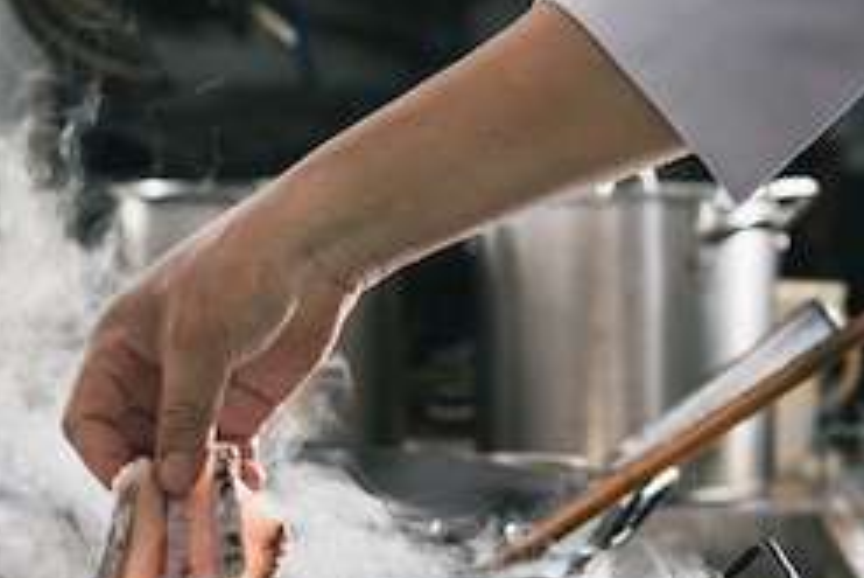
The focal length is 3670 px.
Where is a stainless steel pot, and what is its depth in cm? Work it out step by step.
Position in the image: (627, 320)
Endpoints: (477, 415), (816, 194)
Size in pixels = sqrt((816 - 477)**2 + (415 - 194)**2) = 405 px
True size ~ 30.0 cm
Distance from the camera = focal length * true size / size in pixels = 3670 * 30.0 / 405 = 271.9 cm
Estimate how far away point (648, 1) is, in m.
1.526
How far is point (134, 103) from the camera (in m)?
3.447
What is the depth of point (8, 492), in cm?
215.6
